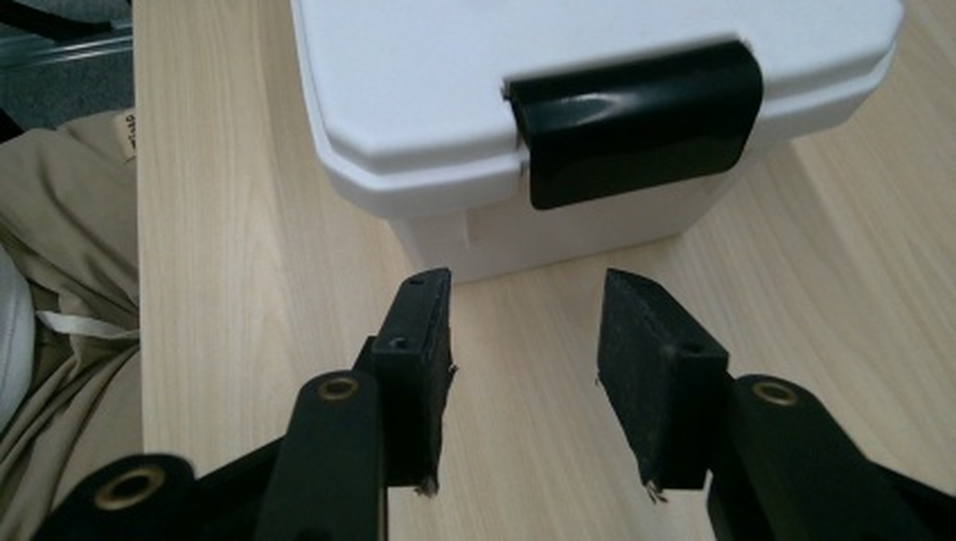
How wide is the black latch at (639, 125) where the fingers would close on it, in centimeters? ~3.6 centimeters
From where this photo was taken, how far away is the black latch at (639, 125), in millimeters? ~133 millimeters
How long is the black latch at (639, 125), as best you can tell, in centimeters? ~6.6 centimeters
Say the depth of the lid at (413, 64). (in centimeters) ~13.7 centimeters
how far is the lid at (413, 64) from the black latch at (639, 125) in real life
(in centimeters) ~6.5 centimeters
